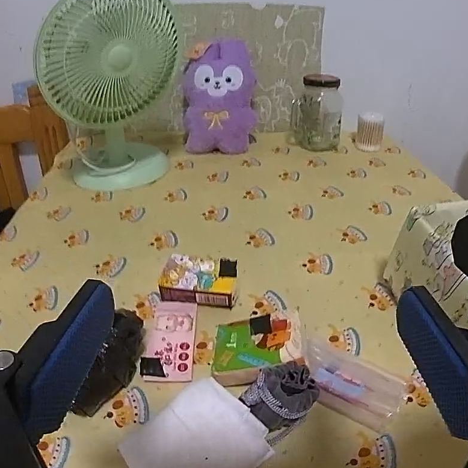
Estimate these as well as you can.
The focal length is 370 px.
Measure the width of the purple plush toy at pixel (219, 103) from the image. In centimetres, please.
It measures about 12.8 centimetres.
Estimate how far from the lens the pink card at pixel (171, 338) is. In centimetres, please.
It's 29.5 centimetres away.
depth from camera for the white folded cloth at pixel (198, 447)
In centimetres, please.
It's 18.1 centimetres away.
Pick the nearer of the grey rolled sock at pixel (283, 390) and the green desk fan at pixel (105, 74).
Closer: the grey rolled sock
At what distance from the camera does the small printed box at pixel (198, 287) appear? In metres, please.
Maybe 0.336 metres.
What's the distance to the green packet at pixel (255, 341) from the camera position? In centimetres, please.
26.9 centimetres, roughly.
